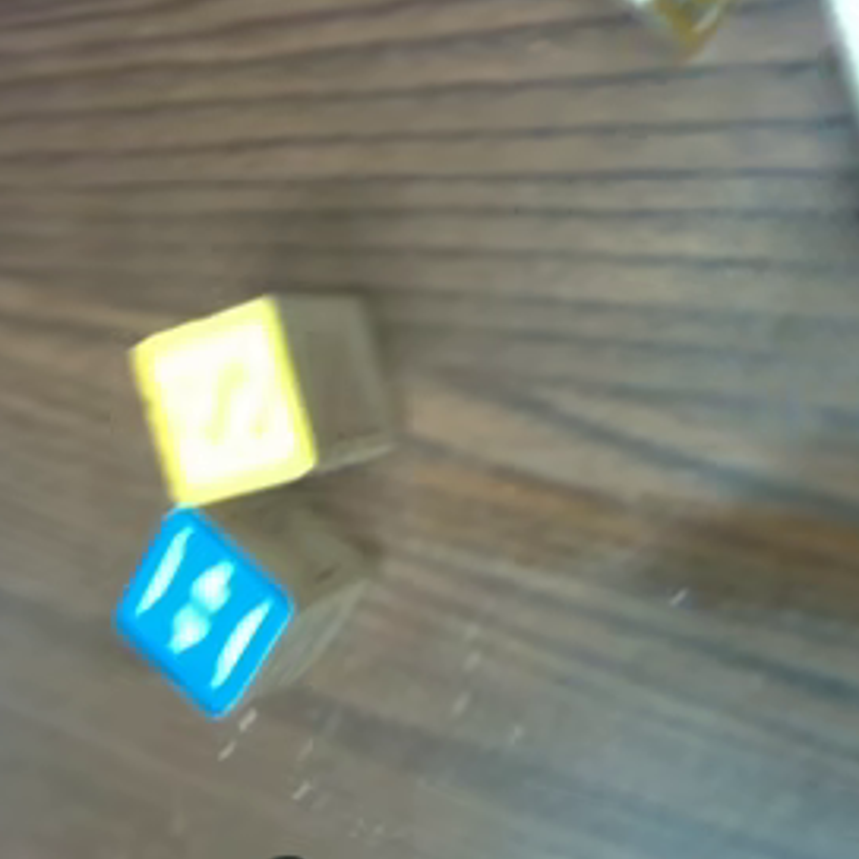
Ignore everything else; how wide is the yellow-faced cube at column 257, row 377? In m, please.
0.030
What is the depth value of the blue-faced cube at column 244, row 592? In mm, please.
184
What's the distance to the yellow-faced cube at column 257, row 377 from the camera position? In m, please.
0.173
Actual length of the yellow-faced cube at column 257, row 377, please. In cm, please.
4.2
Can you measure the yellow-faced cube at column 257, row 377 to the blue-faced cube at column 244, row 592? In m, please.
0.039
